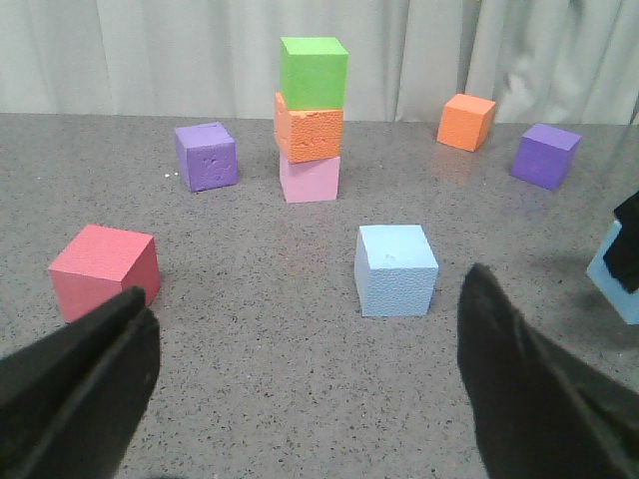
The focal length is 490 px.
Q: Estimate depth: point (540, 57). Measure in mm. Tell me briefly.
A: It's roughly 768 mm from the lens.
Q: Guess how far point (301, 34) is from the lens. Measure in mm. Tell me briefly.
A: Close to 720 mm.
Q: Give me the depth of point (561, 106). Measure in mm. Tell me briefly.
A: The depth is 828 mm.
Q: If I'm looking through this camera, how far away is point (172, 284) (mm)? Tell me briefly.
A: Looks like 463 mm.
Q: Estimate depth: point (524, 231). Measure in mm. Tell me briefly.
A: Estimated at 572 mm.
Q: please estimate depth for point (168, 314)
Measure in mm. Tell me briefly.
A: Point (168, 314) sits about 432 mm away.
